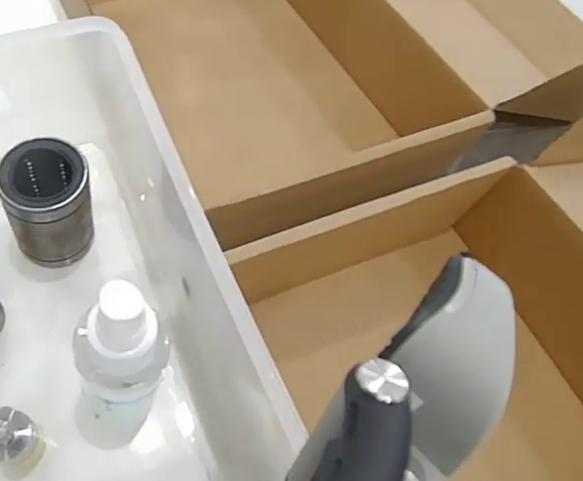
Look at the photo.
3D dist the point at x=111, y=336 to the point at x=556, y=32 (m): 0.523
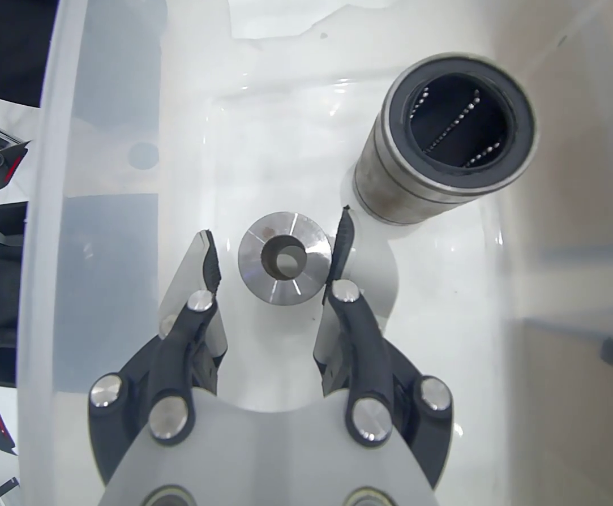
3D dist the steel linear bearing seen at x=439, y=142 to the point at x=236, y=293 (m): 0.130
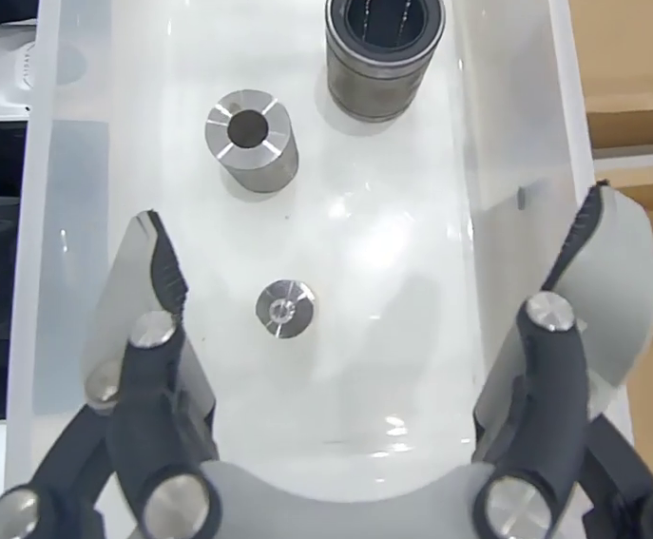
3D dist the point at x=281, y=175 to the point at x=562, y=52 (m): 0.139
